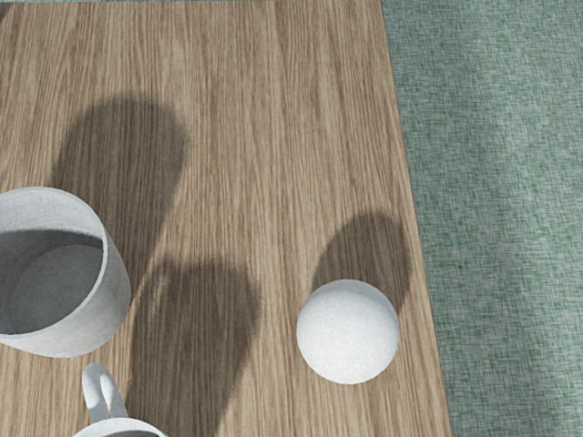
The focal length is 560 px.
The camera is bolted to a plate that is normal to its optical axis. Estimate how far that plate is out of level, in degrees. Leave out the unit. 23
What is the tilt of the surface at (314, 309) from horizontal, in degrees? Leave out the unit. 50
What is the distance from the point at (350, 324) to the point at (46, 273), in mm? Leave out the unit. 234
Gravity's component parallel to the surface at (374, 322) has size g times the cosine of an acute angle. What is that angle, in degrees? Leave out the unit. 68
